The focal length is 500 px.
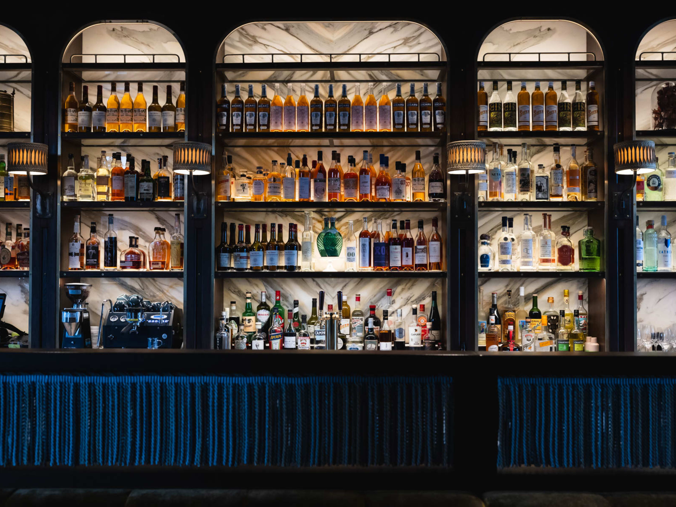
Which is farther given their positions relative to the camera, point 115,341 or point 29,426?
point 115,341

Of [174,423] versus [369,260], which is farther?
[369,260]

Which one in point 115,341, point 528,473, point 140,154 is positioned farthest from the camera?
point 140,154

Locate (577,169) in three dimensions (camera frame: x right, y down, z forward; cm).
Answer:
(135, -47, 281)

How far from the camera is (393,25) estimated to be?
3107 millimetres

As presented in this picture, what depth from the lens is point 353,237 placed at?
10.1 feet

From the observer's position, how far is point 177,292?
3.09 m

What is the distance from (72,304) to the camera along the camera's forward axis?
2834 mm

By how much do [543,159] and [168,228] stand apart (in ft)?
7.73

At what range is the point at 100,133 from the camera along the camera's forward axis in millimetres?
2775

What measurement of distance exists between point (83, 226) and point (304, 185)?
143 centimetres

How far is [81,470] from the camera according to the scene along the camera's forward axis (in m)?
1.19

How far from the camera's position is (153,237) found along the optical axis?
10.2 feet

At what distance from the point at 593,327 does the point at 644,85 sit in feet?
5.02

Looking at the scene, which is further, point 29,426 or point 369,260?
point 369,260

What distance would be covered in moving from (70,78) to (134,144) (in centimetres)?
49

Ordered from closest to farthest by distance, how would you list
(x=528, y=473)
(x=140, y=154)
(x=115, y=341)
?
(x=528, y=473) < (x=115, y=341) < (x=140, y=154)

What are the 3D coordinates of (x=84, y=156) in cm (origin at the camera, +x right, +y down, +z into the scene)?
(-147, -56, 289)

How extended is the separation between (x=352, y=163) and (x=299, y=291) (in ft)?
2.79

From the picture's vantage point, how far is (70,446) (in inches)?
46.8

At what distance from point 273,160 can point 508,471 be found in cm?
225

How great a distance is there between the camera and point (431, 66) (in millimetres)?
2734

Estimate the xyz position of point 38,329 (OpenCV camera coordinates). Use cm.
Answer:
(-162, 41, 271)
